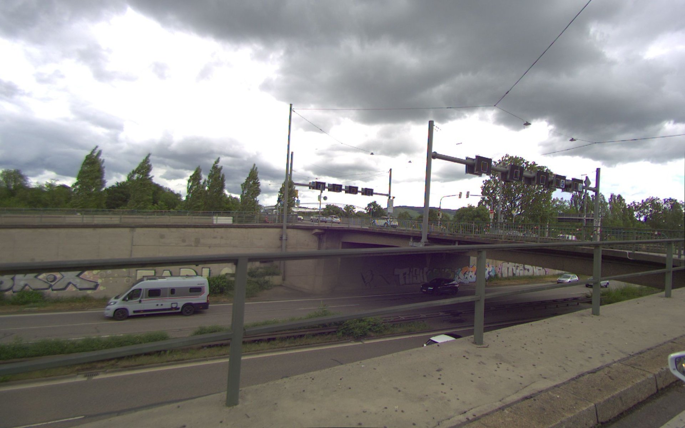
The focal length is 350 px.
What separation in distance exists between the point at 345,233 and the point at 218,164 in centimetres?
2257

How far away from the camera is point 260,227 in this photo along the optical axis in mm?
34288

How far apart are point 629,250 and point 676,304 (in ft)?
38.0

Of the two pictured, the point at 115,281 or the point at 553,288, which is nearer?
the point at 115,281

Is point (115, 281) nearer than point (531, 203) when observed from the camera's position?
Yes

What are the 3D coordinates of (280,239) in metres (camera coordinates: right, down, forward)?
(-6.53, 2.18, 35.30)

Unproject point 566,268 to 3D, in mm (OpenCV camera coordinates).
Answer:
(11629, 2602, 18443)

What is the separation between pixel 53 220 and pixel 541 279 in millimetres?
61988

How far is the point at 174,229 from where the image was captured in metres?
30.5

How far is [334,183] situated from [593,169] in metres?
34.7

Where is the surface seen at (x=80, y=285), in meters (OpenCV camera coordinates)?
(-20.37, 5.10, 27.05)

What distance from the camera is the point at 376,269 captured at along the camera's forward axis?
135 ft

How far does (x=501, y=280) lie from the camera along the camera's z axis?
5041 cm

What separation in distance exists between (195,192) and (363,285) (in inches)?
865

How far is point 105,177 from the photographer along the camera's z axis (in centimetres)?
4136

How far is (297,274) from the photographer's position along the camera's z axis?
119ft

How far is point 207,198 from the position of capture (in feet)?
154

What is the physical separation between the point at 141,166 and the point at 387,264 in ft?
97.2

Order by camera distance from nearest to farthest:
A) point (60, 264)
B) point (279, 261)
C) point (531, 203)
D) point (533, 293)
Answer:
point (60, 264), point (279, 261), point (533, 293), point (531, 203)

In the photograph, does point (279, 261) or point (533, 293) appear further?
point (533, 293)

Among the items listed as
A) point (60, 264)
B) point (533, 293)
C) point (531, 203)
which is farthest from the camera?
point (531, 203)

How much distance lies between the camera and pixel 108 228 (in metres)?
28.0

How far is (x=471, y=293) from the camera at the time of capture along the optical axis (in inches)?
1539
